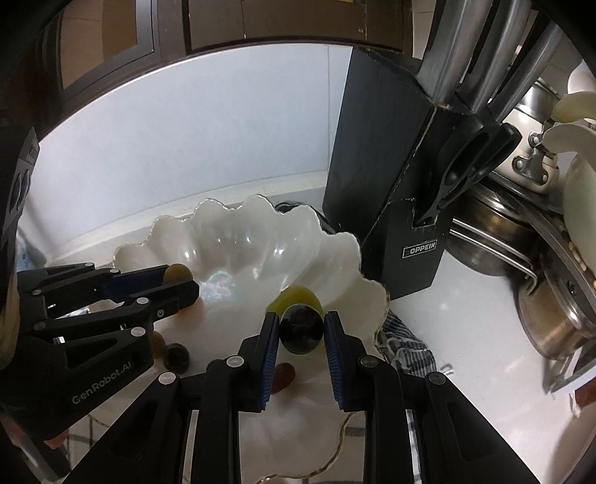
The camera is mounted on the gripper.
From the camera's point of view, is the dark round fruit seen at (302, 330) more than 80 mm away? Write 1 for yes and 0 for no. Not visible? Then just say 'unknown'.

1.

